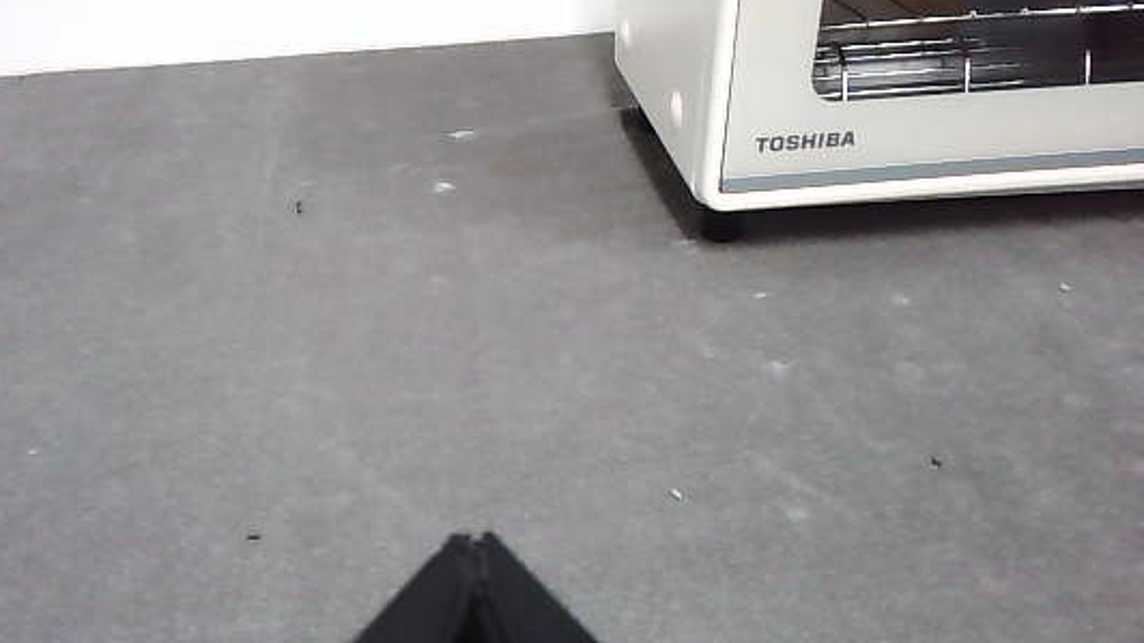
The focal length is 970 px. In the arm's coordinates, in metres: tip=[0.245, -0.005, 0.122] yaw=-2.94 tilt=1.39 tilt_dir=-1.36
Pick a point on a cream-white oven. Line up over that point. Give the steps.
Cream-white oven: at (788, 1)
Going straight down, the gripper lands: below the image
Error right in the image ≈ 0.118 m
Error up in the image ≈ 0.297 m
Image right, in the arm's axes = (cos(yaw), sin(yaw)) = (cos(-2.94), sin(-2.94)) = (-0.980, -0.200)
Image up, in the arm's axes = (-sin(yaw), cos(yaw)) = (0.200, -0.980)
Move = error right × image right + error up × image up = 0.118 × (-0.980, -0.200) + 0.297 × (0.200, -0.980) = (-0.056, -0.315) m
New position = tip + move = (0.245, -0.005) + (-0.056, -0.315) = (0.189, -0.320) m
Distance to move = √((-0.056)² + (-0.315)²) = 0.320 m
Lined up before moving (within 0.02 m)? 0.320 ≥ 0.02, so no
